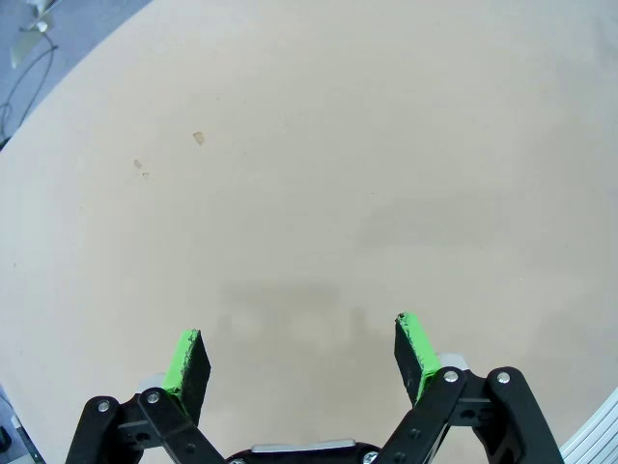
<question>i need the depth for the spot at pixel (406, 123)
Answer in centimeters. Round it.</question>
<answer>approximately 26 cm</answer>
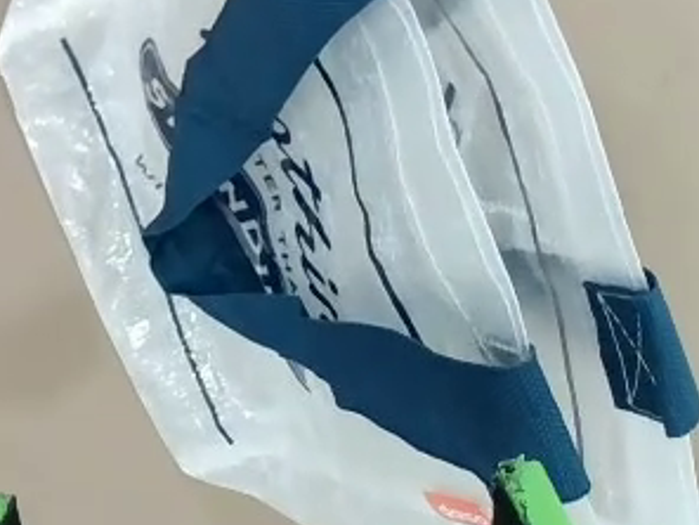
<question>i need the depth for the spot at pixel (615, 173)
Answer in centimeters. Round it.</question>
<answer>approximately 54 cm</answer>
